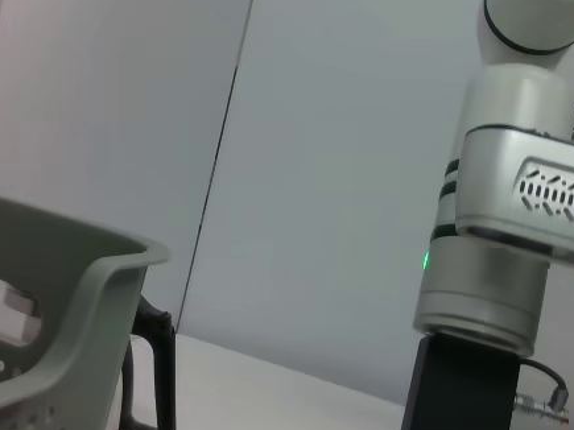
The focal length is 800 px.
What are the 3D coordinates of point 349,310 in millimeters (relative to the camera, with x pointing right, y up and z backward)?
(70, -109, -914)

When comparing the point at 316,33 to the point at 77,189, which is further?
the point at 316,33

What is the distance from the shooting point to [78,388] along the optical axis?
288 mm

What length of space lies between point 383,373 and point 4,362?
0.59 metres

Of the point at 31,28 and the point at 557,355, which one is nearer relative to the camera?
the point at 31,28

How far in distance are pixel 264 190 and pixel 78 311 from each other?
0.67 m

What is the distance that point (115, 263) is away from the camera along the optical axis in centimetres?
28.1

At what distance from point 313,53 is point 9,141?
15.90 inches

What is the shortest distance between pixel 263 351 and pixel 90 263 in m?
0.59

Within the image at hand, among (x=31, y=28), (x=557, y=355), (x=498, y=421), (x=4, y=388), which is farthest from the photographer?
(x=557, y=355)

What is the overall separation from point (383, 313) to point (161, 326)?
400mm

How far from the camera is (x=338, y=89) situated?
36.02 inches

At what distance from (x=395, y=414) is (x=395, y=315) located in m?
0.12

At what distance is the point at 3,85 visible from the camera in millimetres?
605

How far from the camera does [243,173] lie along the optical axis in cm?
94.1

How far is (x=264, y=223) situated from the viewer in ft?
3.07

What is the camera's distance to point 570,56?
0.87 m

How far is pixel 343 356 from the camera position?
3.005 ft

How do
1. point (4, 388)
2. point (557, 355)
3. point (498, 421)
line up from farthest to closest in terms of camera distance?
1. point (557, 355)
2. point (498, 421)
3. point (4, 388)

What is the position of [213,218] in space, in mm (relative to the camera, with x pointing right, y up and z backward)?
(-87, -4, -950)

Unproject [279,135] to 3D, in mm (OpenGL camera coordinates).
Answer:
(-9, 93, -931)

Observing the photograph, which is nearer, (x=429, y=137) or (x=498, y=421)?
(x=498, y=421)

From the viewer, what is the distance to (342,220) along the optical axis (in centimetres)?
91.5
